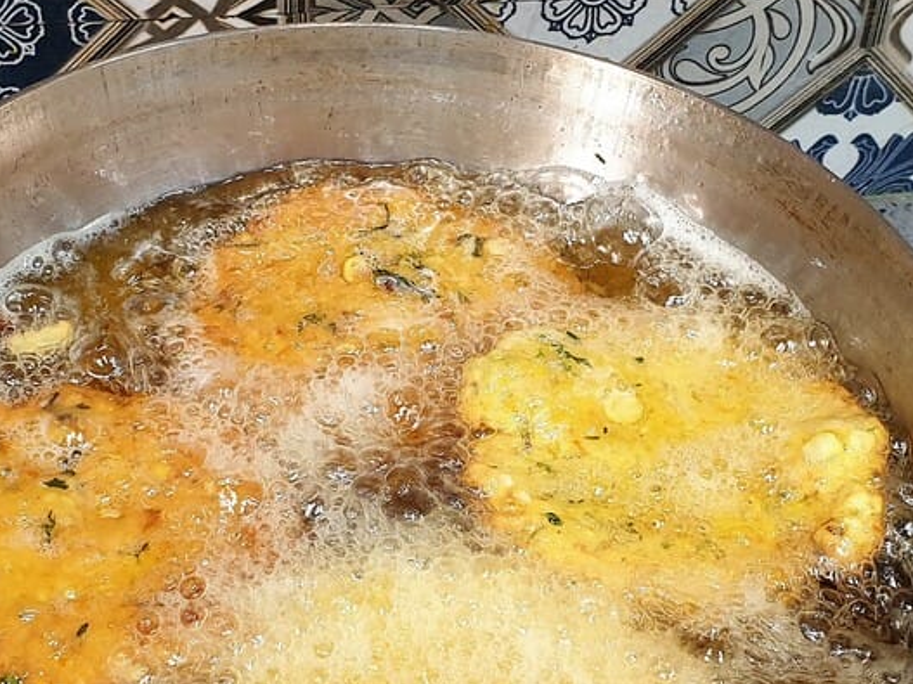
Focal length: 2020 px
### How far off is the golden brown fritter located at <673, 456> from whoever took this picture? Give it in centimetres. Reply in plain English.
Along the camera's viewing axis, the golden brown fritter located at <673, 456> is 44.7cm out.

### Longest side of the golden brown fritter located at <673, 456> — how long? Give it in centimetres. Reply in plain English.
Measured along its longest side, the golden brown fritter located at <673, 456> is about 9.4cm.

